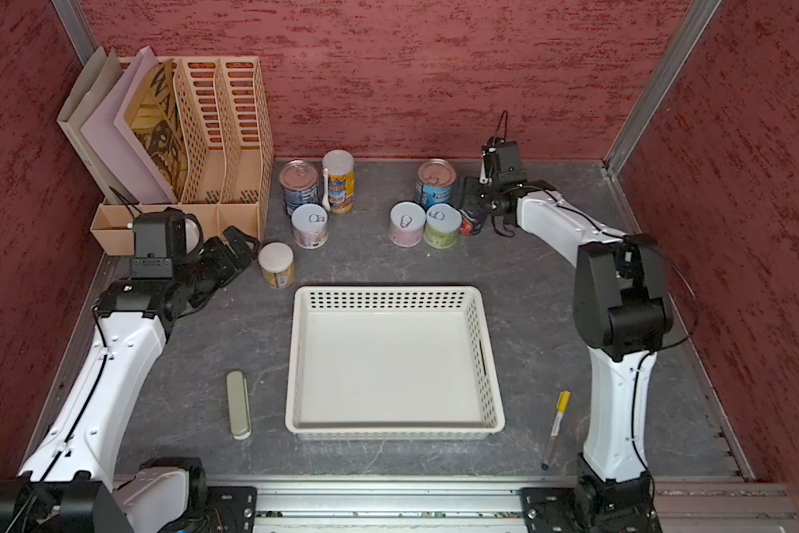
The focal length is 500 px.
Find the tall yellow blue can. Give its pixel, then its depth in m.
(338, 169), 1.031 m
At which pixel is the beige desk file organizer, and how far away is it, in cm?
(227, 100), 111.9 cm
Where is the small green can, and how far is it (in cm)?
(443, 220), 104.5 cm
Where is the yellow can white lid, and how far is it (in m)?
(276, 259), 0.964 m
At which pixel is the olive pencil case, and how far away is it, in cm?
(237, 393), 84.0 cm
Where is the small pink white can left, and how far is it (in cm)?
(309, 221), 104.2 cm
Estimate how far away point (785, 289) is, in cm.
77.8
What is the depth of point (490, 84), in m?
1.100
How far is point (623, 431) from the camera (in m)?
0.625
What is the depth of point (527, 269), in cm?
104.3
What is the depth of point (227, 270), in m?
0.725
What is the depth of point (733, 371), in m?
0.882
